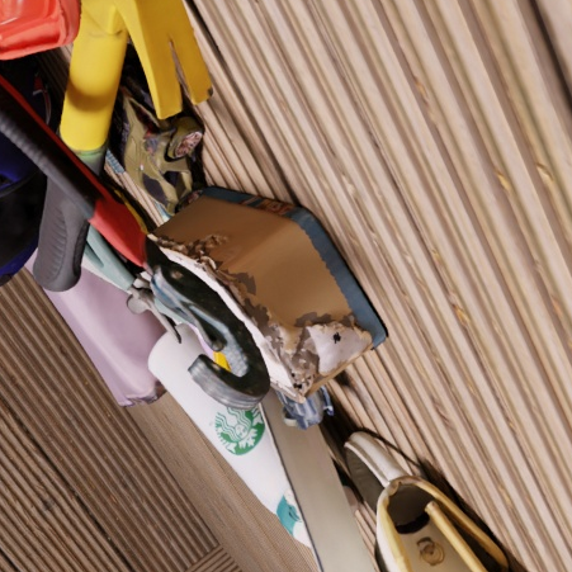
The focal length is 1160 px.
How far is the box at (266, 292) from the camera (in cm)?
64.8
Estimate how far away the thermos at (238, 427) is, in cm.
98.3
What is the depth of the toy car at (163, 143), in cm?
68.8
